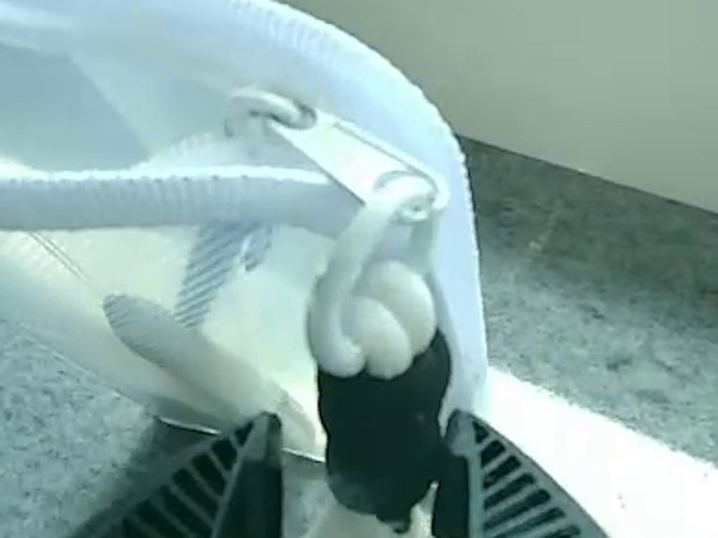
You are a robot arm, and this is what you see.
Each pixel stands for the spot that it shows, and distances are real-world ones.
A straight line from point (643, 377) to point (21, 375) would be 24 cm long.
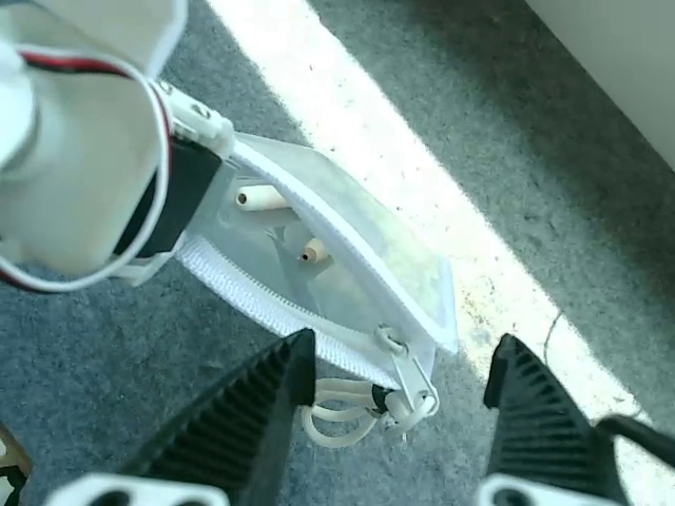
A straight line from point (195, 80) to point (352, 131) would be 12 cm long.
